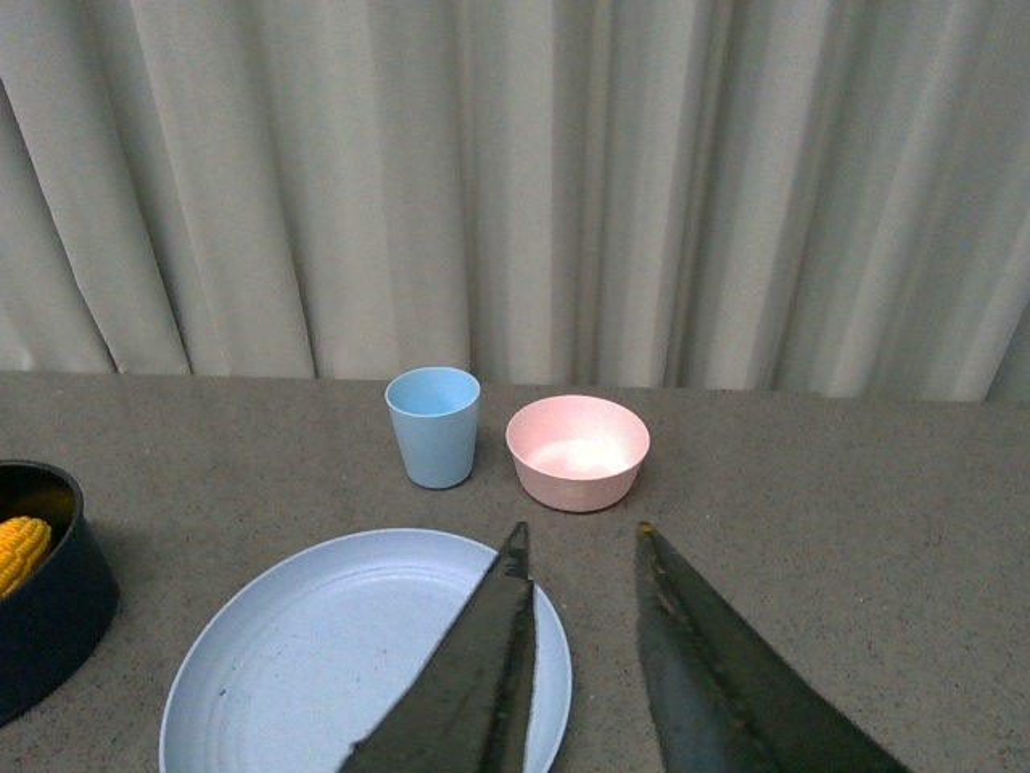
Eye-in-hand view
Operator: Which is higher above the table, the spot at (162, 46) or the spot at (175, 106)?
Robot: spot at (162, 46)
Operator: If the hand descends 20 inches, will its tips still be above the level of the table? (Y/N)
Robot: N
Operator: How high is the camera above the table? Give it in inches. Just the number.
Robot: 13.9
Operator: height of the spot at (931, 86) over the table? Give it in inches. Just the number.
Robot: 11.8
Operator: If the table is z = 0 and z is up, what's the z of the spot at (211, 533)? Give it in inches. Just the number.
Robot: 0.0
